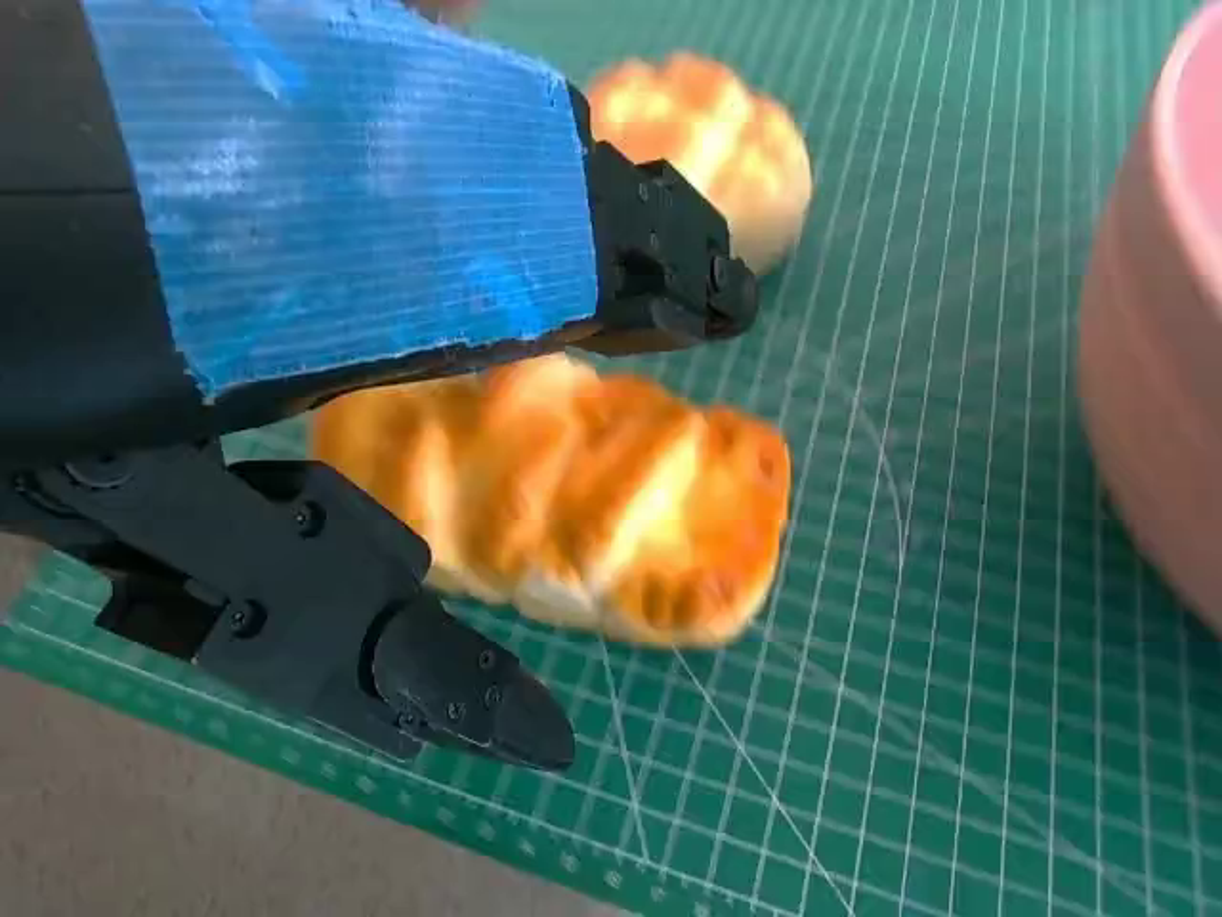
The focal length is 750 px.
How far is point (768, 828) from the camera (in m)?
0.159
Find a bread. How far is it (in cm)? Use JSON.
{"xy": [690, 113], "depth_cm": 20.6}
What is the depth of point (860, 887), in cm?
15.3
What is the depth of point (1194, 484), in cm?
12.4
